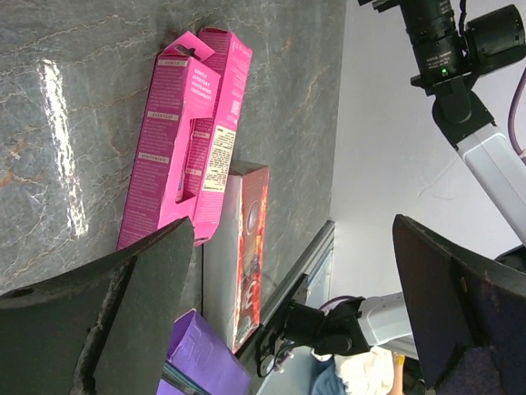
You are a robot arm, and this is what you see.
Operator: What's the approach distance from the fingertips to the box @ (233, 254)?
Robot: 80mm
Operator: How far should you strafe to line up with the box @ (233, 254)?
Robot: Left 58mm
